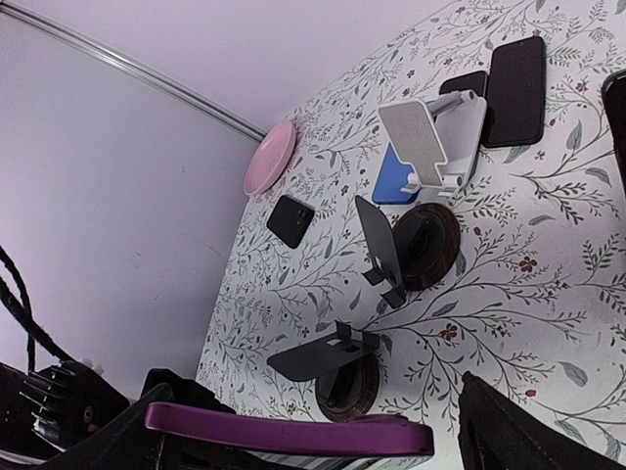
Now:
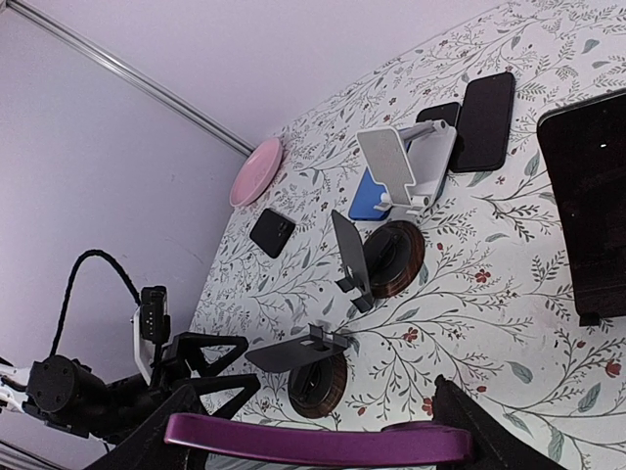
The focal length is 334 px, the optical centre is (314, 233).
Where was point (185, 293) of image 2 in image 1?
[203, 287]
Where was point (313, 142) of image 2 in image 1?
[328, 122]
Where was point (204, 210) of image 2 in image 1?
[218, 200]
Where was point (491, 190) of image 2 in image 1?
[530, 166]
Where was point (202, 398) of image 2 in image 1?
[225, 398]
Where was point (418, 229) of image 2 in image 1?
[451, 212]
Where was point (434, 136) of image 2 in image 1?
[463, 108]
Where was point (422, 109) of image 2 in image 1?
[444, 80]
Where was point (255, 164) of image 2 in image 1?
[268, 150]
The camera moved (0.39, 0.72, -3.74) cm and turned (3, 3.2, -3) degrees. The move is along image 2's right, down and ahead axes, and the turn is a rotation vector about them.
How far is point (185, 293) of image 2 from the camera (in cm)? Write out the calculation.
Match in image 1: (203, 287)
Lens distortion: too large to triangulate
Depth by eye ≈ 81.3 cm
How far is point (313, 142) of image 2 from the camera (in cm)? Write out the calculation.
Match in image 1: (328, 122)
Lens distortion: small
With the camera's turn undone = (328, 122) rotated by (-3, -3.2, 3) degrees = (315, 142)
Disparity in x = 315 − 313 = 2 px, too small to triangulate
Depth by eye ≈ 67.6 cm
